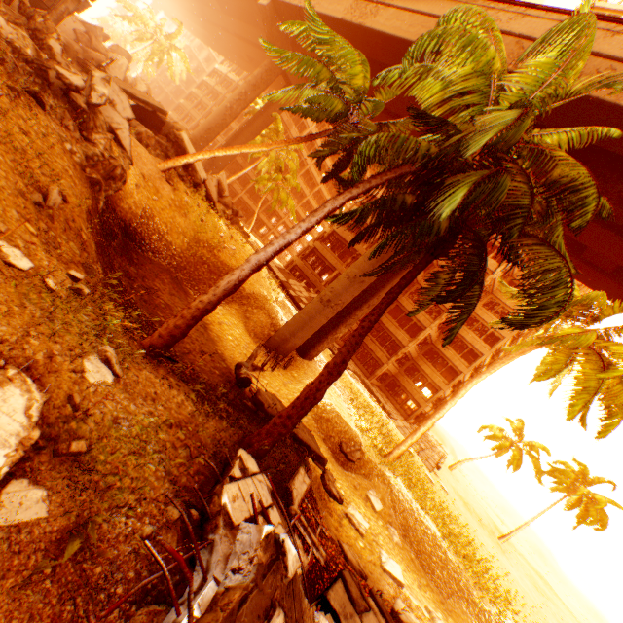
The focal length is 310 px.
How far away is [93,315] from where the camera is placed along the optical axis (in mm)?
5160

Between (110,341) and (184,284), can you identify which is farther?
(184,284)

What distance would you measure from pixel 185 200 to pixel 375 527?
58.5 ft

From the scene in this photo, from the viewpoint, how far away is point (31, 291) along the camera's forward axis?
412 cm

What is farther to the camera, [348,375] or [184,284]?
[348,375]

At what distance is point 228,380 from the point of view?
443 inches

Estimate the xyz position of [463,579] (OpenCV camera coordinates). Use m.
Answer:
(6.82, 12.01, 13.95)

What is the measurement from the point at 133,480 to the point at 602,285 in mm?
25077

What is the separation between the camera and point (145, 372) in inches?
209

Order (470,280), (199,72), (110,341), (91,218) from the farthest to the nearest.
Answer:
(199,72)
(91,218)
(470,280)
(110,341)

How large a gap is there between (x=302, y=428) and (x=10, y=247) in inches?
390

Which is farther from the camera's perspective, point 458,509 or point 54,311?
point 458,509

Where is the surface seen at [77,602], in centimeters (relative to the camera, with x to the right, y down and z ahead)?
(-198, 245, 263)

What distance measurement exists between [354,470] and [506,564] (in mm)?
24405

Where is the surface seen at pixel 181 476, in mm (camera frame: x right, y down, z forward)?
(-1817, 2307, 4355)

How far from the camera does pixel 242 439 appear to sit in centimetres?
670

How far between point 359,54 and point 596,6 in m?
42.6

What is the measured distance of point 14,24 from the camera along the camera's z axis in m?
8.88

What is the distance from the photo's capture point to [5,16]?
887 cm

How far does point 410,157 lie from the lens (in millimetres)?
7520

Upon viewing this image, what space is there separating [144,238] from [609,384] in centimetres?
2212

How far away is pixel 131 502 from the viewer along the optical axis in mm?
3234

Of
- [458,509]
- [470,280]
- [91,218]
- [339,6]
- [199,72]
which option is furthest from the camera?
[199,72]
